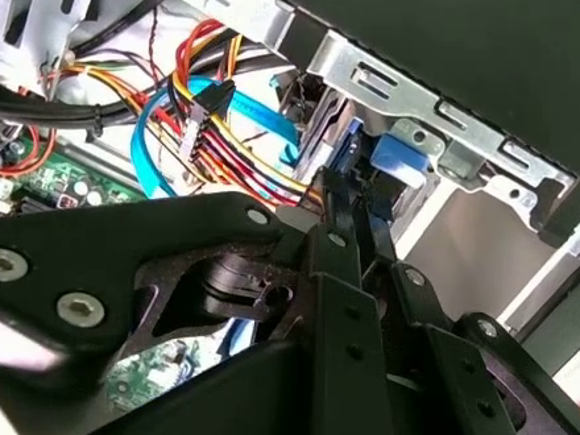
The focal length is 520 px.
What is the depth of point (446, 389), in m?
0.087
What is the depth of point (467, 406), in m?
0.083
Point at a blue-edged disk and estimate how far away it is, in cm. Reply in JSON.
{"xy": [396, 157], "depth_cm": 15.3}
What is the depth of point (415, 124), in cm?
15.2
